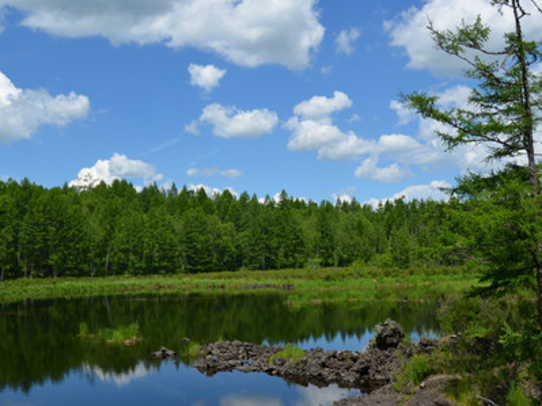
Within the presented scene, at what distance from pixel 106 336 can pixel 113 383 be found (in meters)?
11.3

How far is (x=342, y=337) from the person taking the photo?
113 feet

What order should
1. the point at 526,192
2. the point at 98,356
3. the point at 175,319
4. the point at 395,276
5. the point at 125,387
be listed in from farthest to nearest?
the point at 395,276 → the point at 175,319 → the point at 98,356 → the point at 125,387 → the point at 526,192

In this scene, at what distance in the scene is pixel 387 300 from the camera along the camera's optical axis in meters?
55.1

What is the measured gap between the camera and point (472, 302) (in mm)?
24335

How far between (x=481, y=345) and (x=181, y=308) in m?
35.9

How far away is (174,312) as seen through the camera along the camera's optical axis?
156ft

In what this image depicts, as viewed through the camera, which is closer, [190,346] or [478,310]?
[478,310]

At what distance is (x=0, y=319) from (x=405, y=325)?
35.2m

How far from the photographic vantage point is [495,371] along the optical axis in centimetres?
1743

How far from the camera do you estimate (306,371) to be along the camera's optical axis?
2544 centimetres

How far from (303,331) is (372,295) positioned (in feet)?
78.0

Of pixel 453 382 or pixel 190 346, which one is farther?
pixel 190 346

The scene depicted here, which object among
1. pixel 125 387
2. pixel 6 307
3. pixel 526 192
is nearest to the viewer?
pixel 526 192

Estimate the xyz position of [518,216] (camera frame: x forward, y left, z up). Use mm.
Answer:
(15726, -7690, -432)

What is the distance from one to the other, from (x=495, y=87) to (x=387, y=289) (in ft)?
154

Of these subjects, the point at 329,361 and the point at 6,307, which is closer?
the point at 329,361

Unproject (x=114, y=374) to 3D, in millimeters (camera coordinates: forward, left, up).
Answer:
(25898, 8292, -9085)

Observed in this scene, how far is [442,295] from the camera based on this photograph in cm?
5328

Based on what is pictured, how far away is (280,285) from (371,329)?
39.4m

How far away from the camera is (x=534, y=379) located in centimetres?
1569

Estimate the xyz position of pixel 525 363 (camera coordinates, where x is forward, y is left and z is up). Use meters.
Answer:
(16.76, -8.45, -5.35)

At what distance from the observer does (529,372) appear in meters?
16.0
